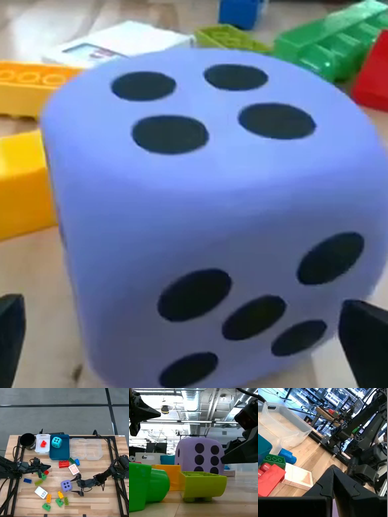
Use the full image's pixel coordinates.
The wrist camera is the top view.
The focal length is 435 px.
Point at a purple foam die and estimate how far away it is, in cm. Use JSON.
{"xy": [217, 212], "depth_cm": 8.1}
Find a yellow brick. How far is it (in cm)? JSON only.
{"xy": [5, 180], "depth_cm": 16.4}
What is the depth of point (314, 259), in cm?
9.5
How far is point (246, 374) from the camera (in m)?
0.127
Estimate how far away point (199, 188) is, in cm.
8.1
